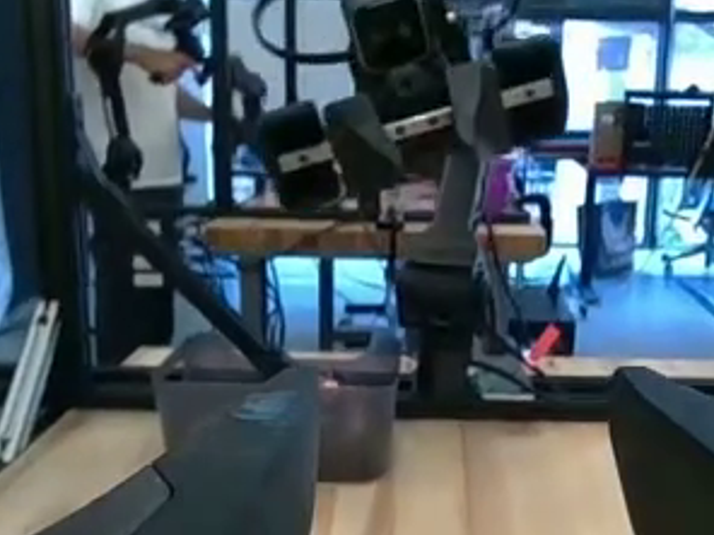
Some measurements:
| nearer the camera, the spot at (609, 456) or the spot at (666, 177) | The spot at (609, 456) |
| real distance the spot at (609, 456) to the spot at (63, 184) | 0.552 m |
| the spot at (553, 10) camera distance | 3.755 m |
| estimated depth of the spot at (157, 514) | 0.066 m |
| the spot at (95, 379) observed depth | 0.809 m |
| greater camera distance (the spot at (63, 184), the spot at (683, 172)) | The spot at (683, 172) |
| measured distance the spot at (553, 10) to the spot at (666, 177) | 1.016 m |
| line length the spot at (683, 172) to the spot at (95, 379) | 3.663 m |
